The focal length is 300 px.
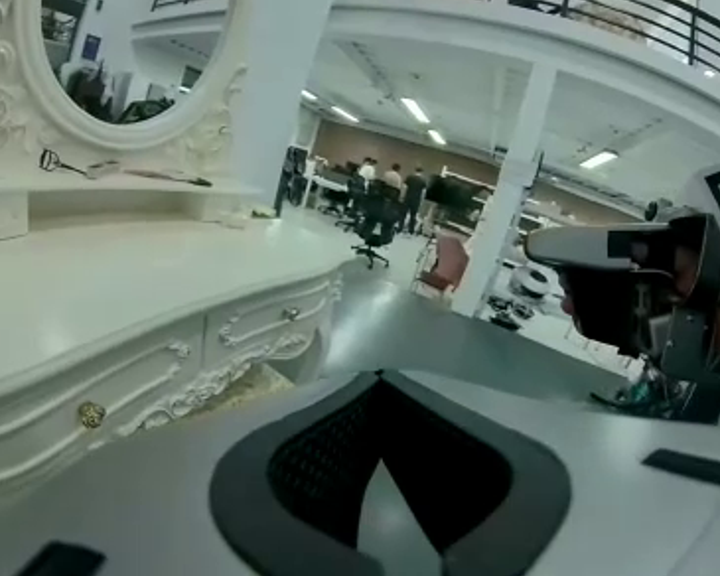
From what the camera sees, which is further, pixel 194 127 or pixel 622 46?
pixel 622 46

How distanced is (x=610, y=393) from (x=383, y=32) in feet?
12.943

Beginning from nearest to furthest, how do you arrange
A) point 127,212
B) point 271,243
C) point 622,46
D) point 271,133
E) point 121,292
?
point 121,292 < point 127,212 < point 271,243 < point 271,133 < point 622,46

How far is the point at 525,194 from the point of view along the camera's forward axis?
234.8 centimetres

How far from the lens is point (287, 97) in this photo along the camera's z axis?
859 millimetres

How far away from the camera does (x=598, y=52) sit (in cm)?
160.3

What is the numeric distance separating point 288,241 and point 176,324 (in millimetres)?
411

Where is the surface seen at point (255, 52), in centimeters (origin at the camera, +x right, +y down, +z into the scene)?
(-30.5, -64.8, 65.0)

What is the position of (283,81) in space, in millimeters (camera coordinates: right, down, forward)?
(-260, -660, 807)

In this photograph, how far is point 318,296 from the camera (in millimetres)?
721

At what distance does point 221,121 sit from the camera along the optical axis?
67.4cm

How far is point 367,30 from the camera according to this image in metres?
2.344

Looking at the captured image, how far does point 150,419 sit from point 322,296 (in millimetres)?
450

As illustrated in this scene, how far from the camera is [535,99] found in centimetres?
200.4

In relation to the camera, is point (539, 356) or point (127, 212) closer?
point (127, 212)

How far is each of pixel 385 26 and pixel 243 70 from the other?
2.654 metres

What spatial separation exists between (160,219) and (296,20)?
75.1 cm

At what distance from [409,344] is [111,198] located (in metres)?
1.874

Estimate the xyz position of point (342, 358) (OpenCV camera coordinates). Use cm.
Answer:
(-10.1, 39.9, 170.4)

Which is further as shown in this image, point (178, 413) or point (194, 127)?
point (194, 127)

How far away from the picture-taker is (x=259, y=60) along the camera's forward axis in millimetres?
678

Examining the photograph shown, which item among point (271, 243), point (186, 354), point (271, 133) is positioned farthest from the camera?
point (271, 133)

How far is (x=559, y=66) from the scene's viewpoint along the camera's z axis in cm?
180.5
